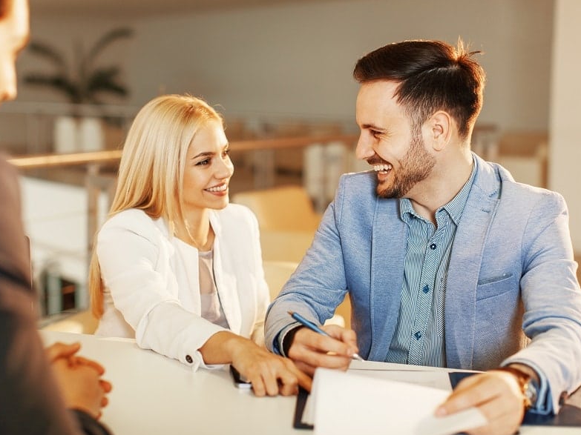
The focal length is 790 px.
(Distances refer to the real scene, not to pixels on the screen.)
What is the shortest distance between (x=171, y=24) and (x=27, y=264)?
49.9 ft

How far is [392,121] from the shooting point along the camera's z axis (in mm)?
1861

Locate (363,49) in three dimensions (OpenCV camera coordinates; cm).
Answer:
(109, -251, 1176)

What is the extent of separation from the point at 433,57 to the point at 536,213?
429 mm

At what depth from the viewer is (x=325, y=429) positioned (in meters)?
1.08

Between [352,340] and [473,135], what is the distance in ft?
16.4

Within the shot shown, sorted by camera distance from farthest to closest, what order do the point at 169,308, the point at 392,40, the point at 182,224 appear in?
the point at 392,40, the point at 182,224, the point at 169,308

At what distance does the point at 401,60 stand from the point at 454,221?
393 mm

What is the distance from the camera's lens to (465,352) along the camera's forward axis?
1748mm

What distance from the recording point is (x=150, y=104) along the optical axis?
2126 mm

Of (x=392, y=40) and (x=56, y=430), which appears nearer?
(x=56, y=430)

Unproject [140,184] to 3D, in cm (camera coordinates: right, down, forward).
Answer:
(-40, -9, 207)

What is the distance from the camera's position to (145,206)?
2.06m

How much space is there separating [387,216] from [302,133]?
8.84 meters

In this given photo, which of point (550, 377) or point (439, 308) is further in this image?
point (439, 308)

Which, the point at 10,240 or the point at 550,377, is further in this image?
the point at 550,377

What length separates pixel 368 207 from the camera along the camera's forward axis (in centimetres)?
193

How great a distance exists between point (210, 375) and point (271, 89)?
12285 millimetres

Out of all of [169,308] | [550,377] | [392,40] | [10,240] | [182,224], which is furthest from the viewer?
[392,40]

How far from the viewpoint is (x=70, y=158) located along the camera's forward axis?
11.6 ft

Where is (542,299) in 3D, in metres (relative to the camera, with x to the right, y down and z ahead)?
(0.49, 0.16, 1.55)

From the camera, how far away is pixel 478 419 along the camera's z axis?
106cm

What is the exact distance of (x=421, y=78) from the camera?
1834mm
